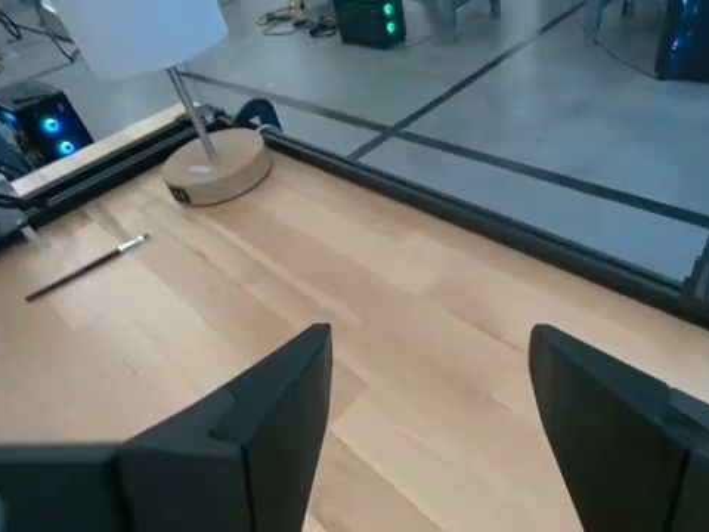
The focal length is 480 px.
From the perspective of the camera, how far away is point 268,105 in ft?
2.510

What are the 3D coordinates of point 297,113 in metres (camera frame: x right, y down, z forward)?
(-0.325, -0.889, 2.833)

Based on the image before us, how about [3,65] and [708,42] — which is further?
[3,65]

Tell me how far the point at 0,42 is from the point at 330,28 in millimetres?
2461

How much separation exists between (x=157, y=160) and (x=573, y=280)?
2.022 feet

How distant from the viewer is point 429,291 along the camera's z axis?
1.440ft

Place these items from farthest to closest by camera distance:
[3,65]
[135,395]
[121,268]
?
[3,65]
[121,268]
[135,395]

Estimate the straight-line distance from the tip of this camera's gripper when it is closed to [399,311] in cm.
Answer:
32.3

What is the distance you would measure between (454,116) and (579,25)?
1.375 meters

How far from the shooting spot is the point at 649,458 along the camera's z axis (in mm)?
64

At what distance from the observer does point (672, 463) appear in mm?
59

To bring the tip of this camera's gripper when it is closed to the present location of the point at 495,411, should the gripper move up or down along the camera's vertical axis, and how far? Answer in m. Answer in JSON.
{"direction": "down", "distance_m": 0.086}

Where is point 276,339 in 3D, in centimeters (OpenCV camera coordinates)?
(-6.8, 6.5, 43.5)

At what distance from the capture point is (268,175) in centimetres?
65.1

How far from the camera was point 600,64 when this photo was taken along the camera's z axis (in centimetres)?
263.7

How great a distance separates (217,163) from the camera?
63.3 cm

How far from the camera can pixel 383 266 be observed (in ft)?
1.565

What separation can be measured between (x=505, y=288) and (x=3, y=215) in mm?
642

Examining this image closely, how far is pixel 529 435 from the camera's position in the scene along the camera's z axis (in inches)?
12.66

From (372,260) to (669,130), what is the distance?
2191mm

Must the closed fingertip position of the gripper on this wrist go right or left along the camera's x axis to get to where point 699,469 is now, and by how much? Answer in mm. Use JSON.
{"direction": "right", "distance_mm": 23}

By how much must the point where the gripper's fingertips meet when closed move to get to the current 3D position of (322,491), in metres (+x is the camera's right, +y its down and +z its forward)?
(-0.040, 0.133, 0.217)

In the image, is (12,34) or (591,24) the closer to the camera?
(591,24)

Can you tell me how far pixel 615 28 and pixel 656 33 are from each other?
9.87 inches

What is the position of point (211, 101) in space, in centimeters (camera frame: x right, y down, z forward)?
(-89.4, -104.2, 311.6)

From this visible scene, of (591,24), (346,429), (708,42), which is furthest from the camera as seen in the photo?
(591,24)

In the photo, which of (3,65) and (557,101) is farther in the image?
(3,65)
